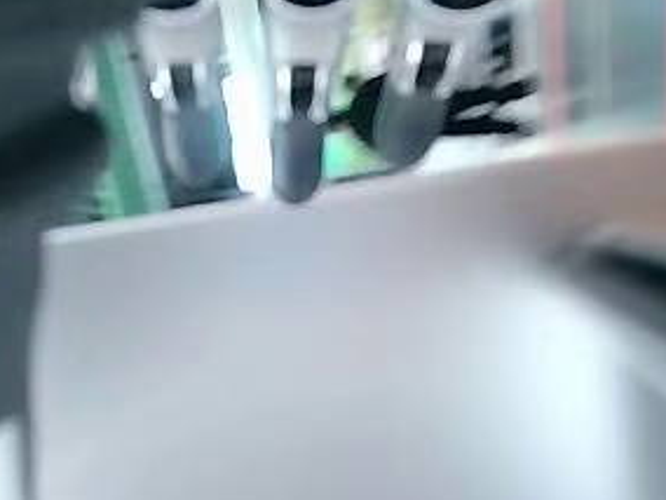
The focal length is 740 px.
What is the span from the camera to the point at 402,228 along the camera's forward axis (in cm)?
73.2

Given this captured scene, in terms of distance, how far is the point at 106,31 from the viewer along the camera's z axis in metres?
0.068

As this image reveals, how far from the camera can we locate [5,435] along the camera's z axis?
0.358 ft

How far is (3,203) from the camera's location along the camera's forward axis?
65 mm
